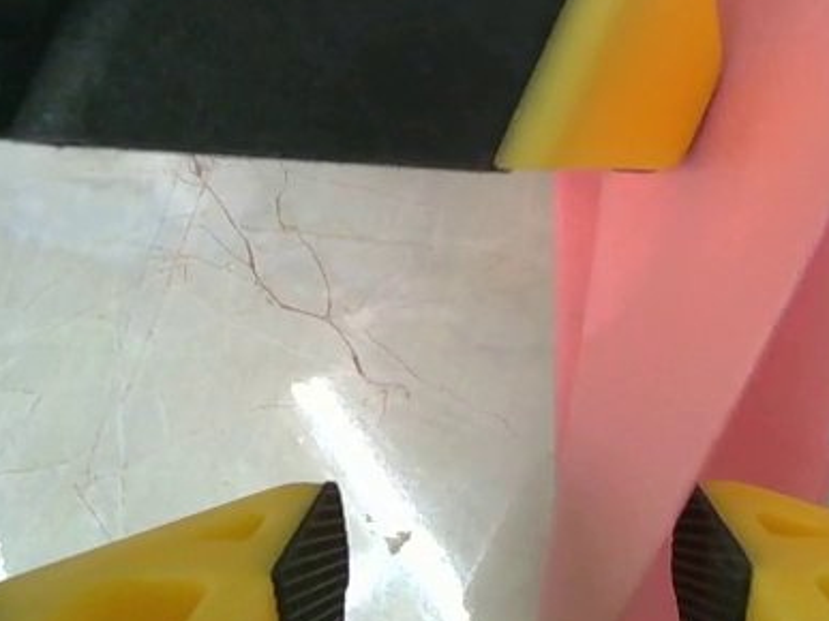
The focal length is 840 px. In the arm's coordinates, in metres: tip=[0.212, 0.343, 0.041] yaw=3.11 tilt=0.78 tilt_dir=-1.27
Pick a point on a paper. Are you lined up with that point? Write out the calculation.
Paper: pixel (785, 206)
Spot straight below the gripper: (554, 511)
Error right in the image ≈ 0.032 m
Error up in the image ≈ 0.036 m
Image right, in the arm's axes = (cos(yaw), sin(yaw)) = (cos(3.11), sin(3.11)) = (-1.000, 0.032)
Image up, in the arm's axes = (-sin(yaw), cos(yaw)) = (-0.032, -1.000)
Move = error right × image right + error up × image up = 0.032 × (-1.000, 0.032) + 0.036 × (-0.032, -1.000) = (-0.033, -0.035) m
Goal = tip + move = (0.212, 0.343) + (-0.033, -0.035) = (0.179, 0.308) m
Length of the move = √((-0.033)² + (-0.035)²) = 0.048 m
Lined up (within 0.02 m)? 0.048 ≥ 0.02, so no
